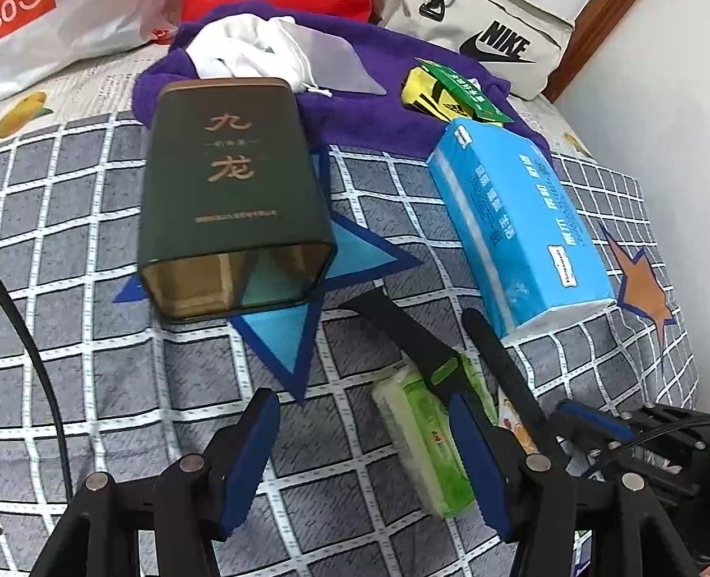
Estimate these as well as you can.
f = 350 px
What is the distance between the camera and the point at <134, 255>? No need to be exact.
0.16 metres
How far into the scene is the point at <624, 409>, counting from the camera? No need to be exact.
0.21 metres
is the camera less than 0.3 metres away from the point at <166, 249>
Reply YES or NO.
YES
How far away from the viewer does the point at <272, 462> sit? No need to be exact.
0.14 metres
